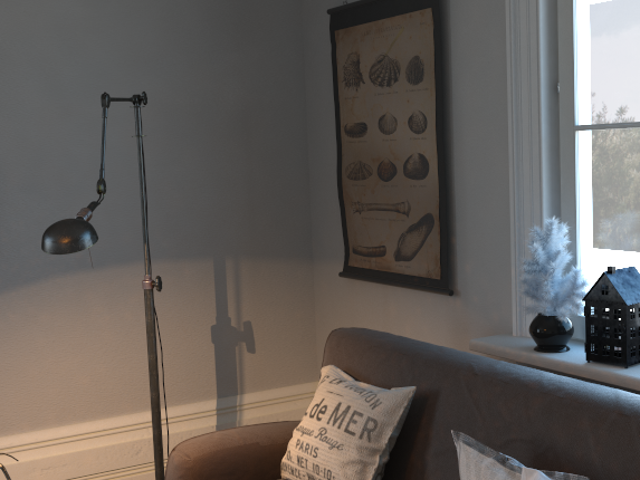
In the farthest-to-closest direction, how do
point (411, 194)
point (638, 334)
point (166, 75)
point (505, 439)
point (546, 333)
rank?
point (166, 75)
point (411, 194)
point (546, 333)
point (638, 334)
point (505, 439)

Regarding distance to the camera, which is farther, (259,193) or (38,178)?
(259,193)

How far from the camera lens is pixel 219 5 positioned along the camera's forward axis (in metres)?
4.26

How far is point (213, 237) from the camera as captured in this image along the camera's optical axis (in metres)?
4.31

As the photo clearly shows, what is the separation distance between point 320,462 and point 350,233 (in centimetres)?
154

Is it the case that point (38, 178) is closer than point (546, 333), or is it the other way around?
point (546, 333)

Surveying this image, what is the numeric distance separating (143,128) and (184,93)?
0.78ft

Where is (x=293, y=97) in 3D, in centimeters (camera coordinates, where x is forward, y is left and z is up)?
(446, 12, 64)

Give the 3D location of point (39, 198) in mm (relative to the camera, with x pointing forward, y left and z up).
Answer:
(3932, 1097, 164)

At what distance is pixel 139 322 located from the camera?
13.6 ft

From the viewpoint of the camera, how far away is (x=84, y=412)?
407 cm

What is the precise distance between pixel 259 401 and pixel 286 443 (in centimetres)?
134

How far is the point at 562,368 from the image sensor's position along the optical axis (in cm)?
288

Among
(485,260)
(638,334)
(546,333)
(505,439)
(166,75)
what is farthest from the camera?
(166,75)

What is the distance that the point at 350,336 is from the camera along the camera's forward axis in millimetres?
3206

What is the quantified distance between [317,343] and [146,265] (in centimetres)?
142

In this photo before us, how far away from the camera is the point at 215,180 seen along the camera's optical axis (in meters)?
4.29

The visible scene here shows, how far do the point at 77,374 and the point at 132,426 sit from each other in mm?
324

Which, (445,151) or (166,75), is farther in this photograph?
(166,75)

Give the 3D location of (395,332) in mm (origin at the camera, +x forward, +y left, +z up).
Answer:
(3998, -308, -373)

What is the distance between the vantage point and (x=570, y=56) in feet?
10.1

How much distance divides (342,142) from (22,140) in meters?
1.27

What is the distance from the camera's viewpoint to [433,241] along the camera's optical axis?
3658 millimetres
